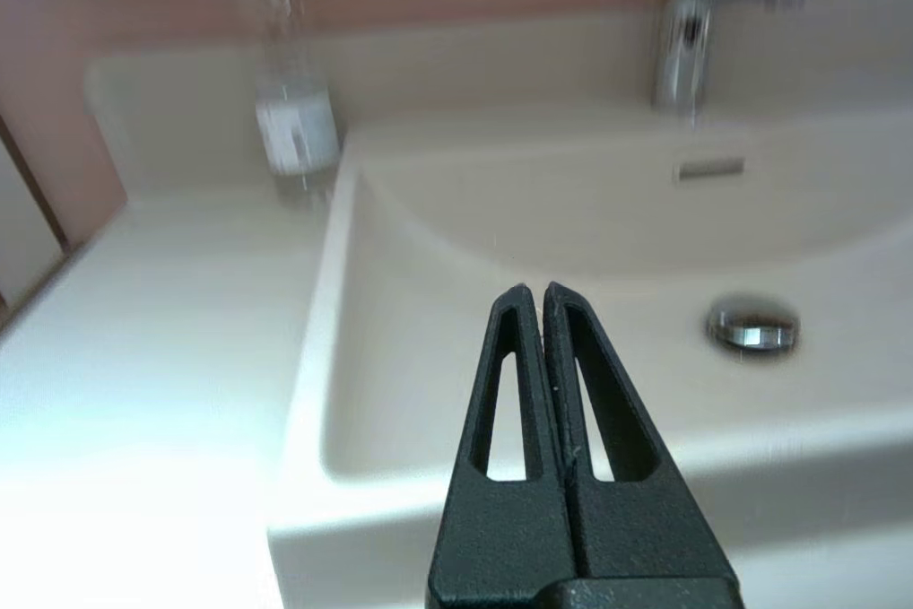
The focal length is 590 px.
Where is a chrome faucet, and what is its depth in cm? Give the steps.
Location: (670, 101)
Opposite edges: (659, 54), (706, 59)
Size in the image = √((706 − 659)² + (59 − 54)²) = 47 px
Actual size ≈ 4.2 cm
Distance = focal length × actual size ÷ size in the image = 590 × 4.2 ÷ 47 = 52.7 cm
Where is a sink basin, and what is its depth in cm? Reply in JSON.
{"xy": [865, 449], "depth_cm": 21.3}
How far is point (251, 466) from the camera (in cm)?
30.2
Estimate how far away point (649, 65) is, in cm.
56.4
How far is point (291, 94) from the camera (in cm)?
48.7
